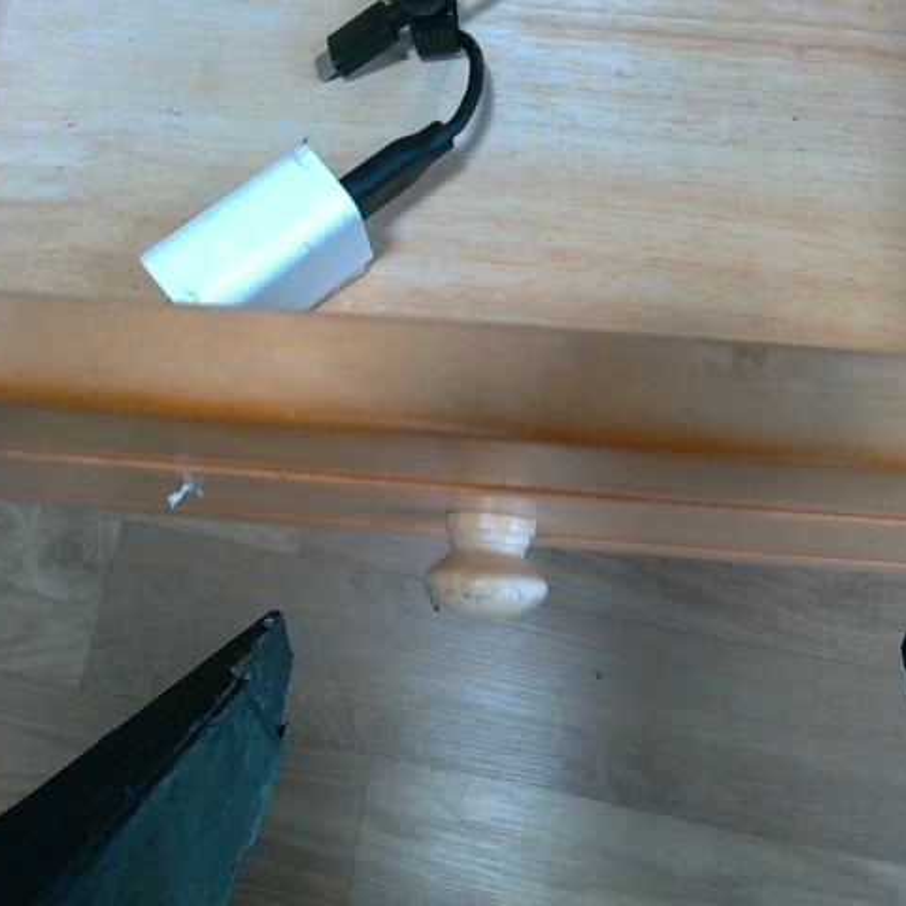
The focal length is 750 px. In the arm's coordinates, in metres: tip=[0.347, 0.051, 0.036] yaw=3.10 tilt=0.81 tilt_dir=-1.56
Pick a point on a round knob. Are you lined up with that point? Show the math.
Round knob: at (487, 567)
Going straight down, the gripper lands at: (563, 668)
Error right in the image ~ -0.017 m
Error up in the image ~ 0.014 m
Image right, in the arm's axes = (cos(yaw), sin(yaw)) = (cos(3.10), sin(3.10)) = (-0.999, 0.042)
Image up, in the arm's axes = (-sin(yaw), cos(yaw)) = (-0.042, -0.999)
Move = error right * image right + error up * image up = -0.017 * (-0.999, 0.042) + 0.014 * (-0.042, -0.999) = (0.016, -0.015) m
New position = tip + move = (0.347, 0.051) + (0.016, -0.015) = (0.363, 0.036) m
Length of the move = sqrt(0.016**2 + (-0.015)**2) = 0.022 m
Lined up (within 0.02 m)? 0.022 >= 0.02, so no
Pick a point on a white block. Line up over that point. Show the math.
White block: at (268, 238)
Going straight down, the gripper lands at: (563, 668)
Error right in the image ~ -0.067 m
Error up in the image ~ 0.086 m
Image right, in the arm's axes = (cos(yaw), sin(yaw)) = (cos(3.10), sin(3.10)) = (-0.999, 0.042)
Image up, in the arm's axes = (-sin(yaw), cos(yaw)) = (-0.042, -0.999)
Move = error right * image right + error up * image up = -0.067 * (-0.999, 0.042) + 0.086 * (-0.042, -0.999) = (0.063, -0.089) m
New position = tip + move = (0.347, 0.051) + (0.063, -0.089) = (0.410, -0.038) m
Length of the move = sqrt(0.063**2 + (-0.089)**2) = 0.109 m
Already lined up (within 0.02 m)? 0.109 >= 0.02, so no
